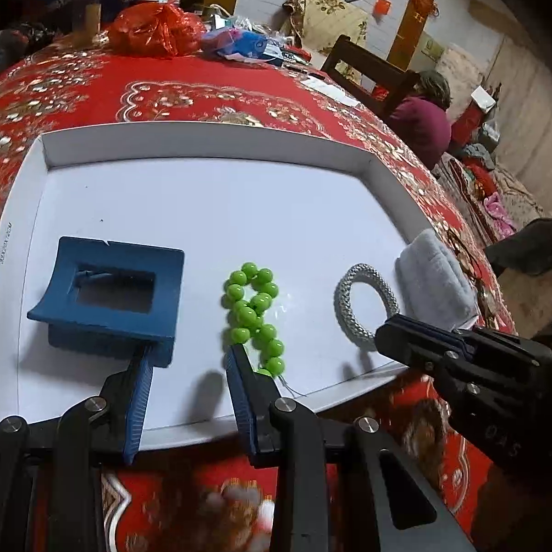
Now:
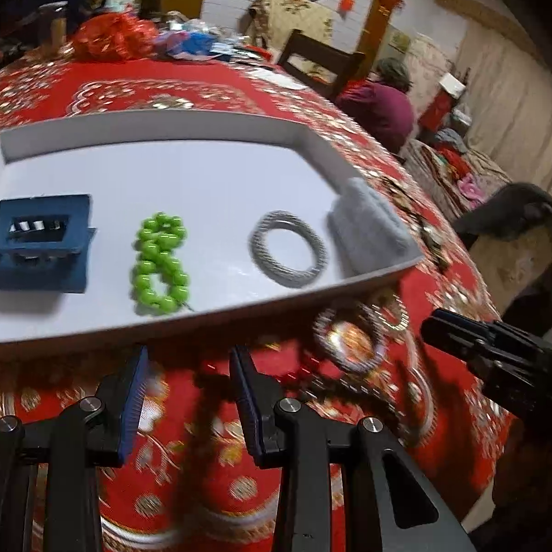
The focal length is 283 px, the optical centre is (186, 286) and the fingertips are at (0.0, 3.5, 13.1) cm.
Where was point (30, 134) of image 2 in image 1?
[77, 140]
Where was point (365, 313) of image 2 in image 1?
[435, 407]
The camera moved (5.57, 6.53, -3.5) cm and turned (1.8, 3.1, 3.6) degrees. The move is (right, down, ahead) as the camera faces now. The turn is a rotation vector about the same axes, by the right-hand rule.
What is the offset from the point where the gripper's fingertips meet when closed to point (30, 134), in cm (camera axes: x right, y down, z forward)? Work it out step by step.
In image 1: (77, 140)
Lens distortion: too large to triangulate
Depth by eye ≈ 21.2 cm
Right of the camera ≈ -14.9 cm
Down from the camera ≈ -14.6 cm
From the fingertips = (right, down, depth) − fingertips = (-14.9, -14.6, 21.2) − (0.0, 3.5, 13.1) = (-14.9, -18.1, 8.1) cm
Between the fingers? no
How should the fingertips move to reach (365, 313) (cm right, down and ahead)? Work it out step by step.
In image 1: (435, 407)
Lens distortion: too large to triangulate
Depth by eye ≈ 16.4 cm
Right of the camera ≈ 12.1 cm
Down from the camera ≈ 1.9 cm
From the fingertips = (right, down, depth) − fingertips = (12.1, 1.9, 16.4) − (0.0, 3.5, 13.1) = (12.1, -1.6, 3.3) cm
Between the fingers? no
